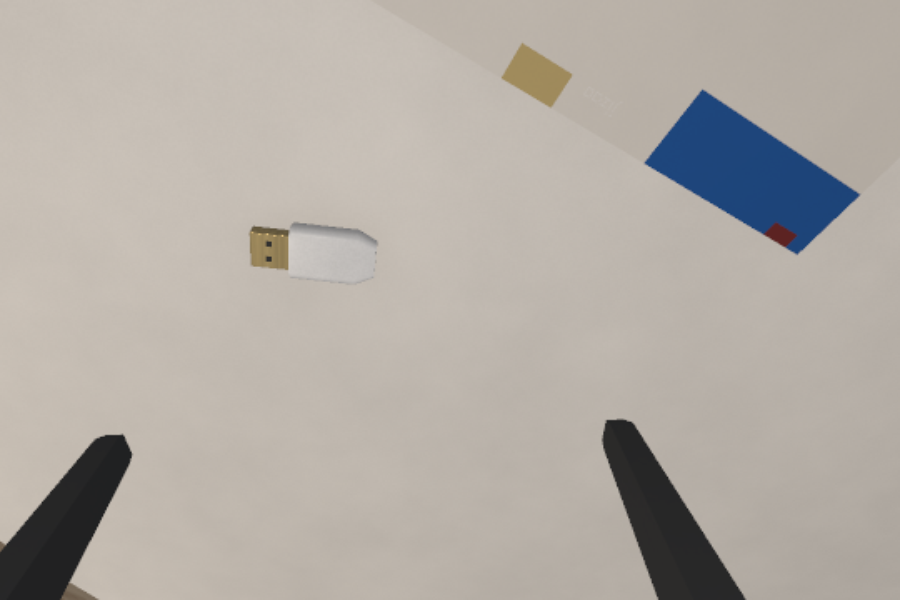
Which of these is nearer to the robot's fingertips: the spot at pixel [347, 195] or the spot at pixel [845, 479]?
The spot at pixel [347, 195] is the nearer one.

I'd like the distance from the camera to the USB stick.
I'd estimate 16.5 centimeters.

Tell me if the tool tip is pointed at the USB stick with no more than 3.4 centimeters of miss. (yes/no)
Yes

